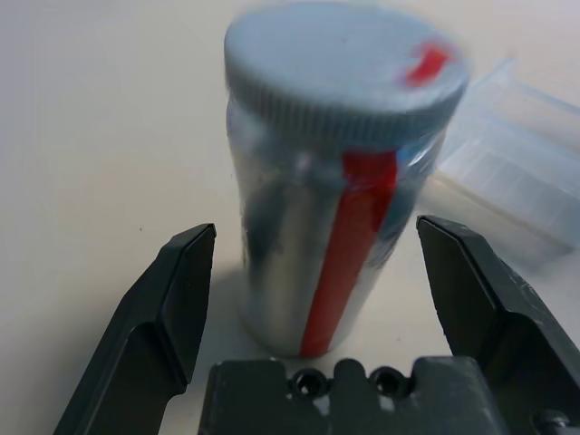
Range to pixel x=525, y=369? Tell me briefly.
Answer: That's 73 millimeters.
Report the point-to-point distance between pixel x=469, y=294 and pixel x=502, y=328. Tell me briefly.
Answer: I'd say 12 millimeters.
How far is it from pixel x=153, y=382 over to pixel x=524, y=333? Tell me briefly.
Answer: I get 80 millimeters.
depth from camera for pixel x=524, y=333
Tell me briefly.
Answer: Close to 74 millimeters.
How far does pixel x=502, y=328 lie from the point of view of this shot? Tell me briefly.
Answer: That's 77 millimeters.
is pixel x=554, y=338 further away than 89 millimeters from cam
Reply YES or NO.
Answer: NO
